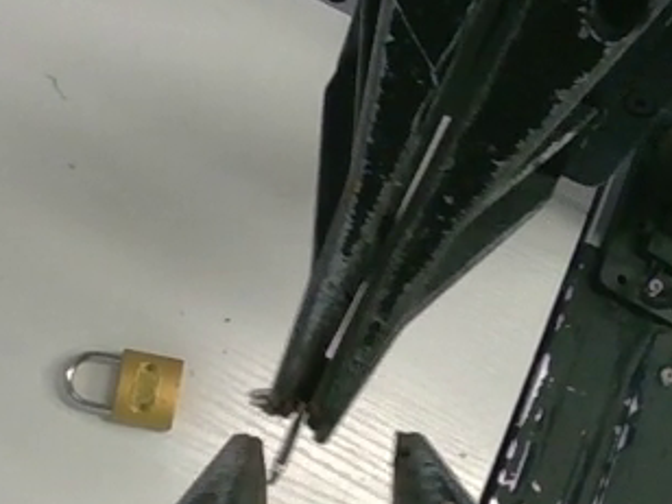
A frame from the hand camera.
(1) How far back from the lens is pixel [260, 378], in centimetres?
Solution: 50.0 cm
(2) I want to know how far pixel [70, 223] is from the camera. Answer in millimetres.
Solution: 499 mm
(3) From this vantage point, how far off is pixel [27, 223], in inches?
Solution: 19.4 in
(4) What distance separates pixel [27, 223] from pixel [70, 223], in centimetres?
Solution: 2.2 cm
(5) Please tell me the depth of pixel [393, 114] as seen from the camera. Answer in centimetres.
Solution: 14.3 cm
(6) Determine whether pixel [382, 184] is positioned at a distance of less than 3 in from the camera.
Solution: no
